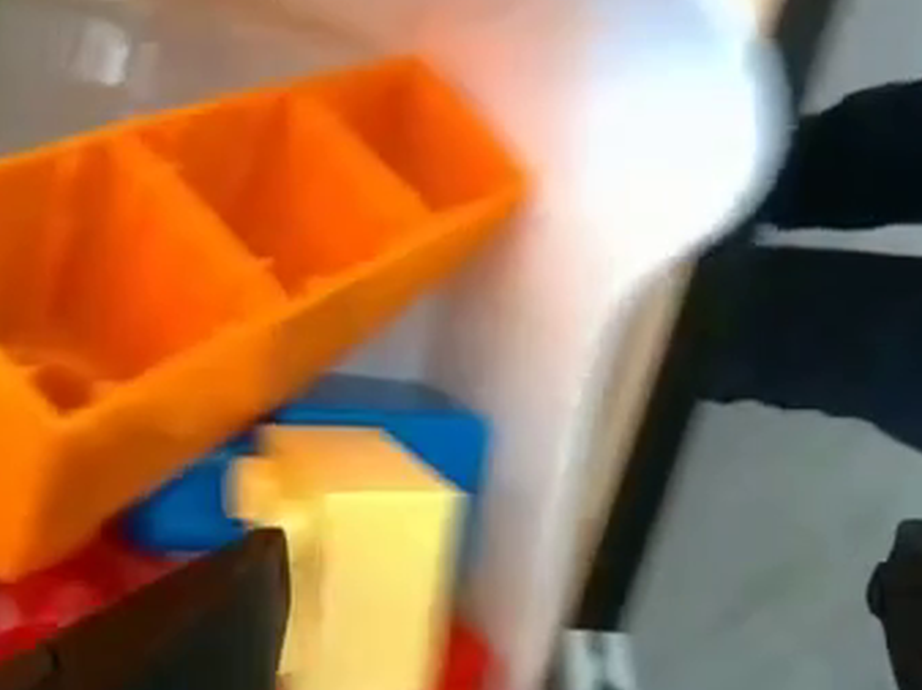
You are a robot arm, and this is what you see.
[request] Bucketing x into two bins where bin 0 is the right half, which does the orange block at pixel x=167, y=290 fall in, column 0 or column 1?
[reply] Column 1.
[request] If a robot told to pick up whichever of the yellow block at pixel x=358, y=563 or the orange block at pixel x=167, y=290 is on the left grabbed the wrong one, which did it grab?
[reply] The yellow block.
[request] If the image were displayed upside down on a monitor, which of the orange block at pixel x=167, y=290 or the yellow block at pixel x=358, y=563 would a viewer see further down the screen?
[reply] The orange block.
